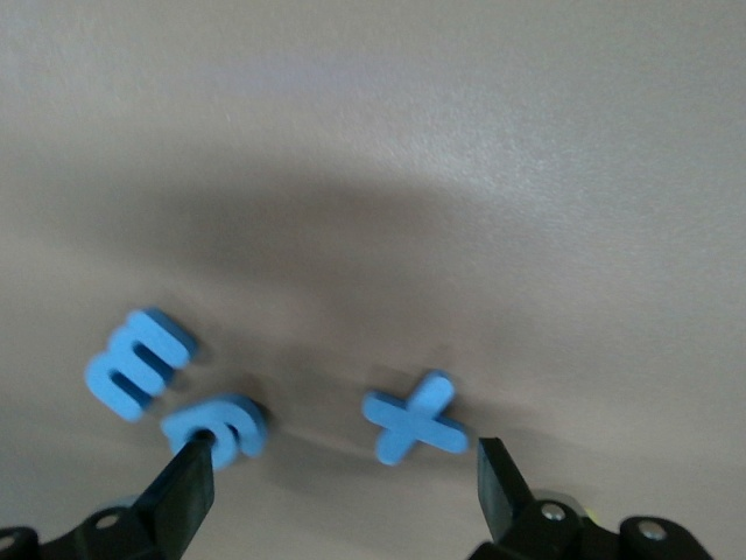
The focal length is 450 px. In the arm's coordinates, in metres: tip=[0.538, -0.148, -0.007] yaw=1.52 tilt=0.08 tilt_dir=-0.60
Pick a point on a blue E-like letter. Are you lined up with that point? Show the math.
Blue E-like letter: pixel (138, 363)
Spot straight below the gripper: (346, 443)
Error right in the picture ≈ -0.070 m
Error up in the picture ≈ 0.034 m
Picture right, in the arm's axes = (cos(yaw), sin(yaw)) = (cos(1.52), sin(1.52)) = (0.051, 0.999)
Picture up, in the arm's axes = (-sin(yaw), cos(yaw)) = (-0.999, 0.051)
Move = error right × picture right + error up × picture up = -0.070 × (0.051, 0.999) + 0.034 × (-0.999, 0.051) = (-0.038, -0.068) m
Target = tip + move = (0.538, -0.148) + (-0.038, -0.068) = (0.500, -0.216) m
Length of the move = √((-0.038)² + (-0.068)²) = 0.078 m
Lined up (within 0.02 m)? 0.078 ≥ 0.02, so no
